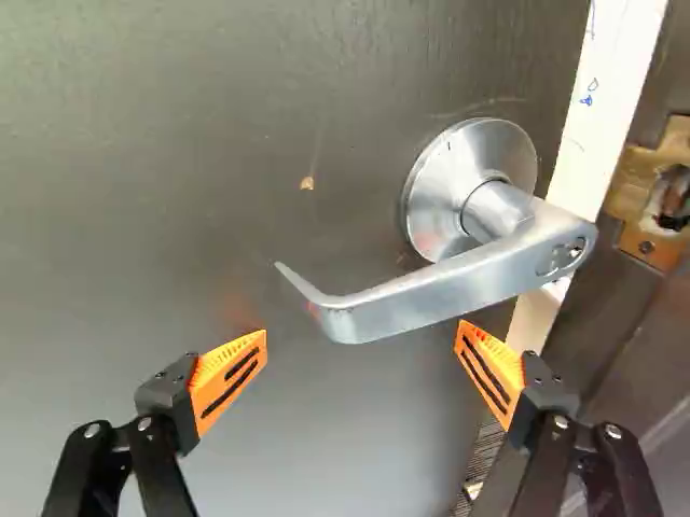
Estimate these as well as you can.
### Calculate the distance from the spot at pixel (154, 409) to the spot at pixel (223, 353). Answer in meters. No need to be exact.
~0.04 m

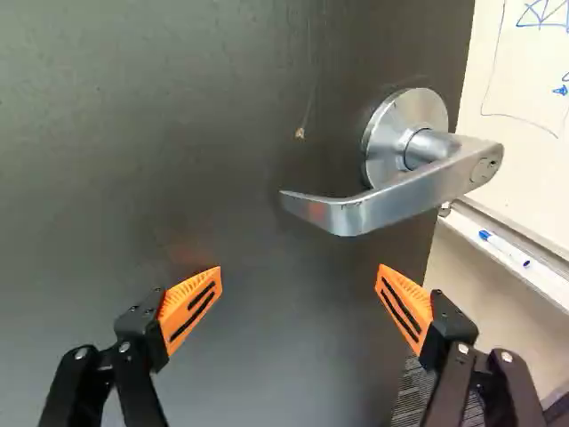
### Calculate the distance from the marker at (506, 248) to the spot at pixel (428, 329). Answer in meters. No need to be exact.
~0.56 m

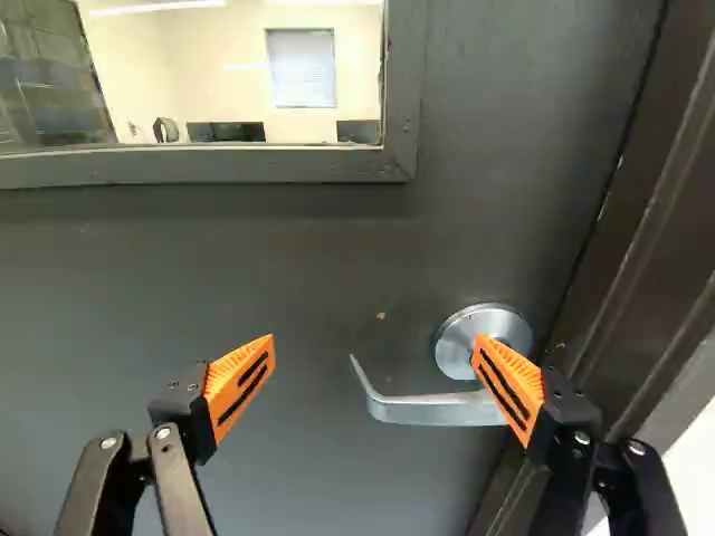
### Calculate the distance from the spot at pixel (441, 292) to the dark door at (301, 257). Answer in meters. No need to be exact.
~0.12 m

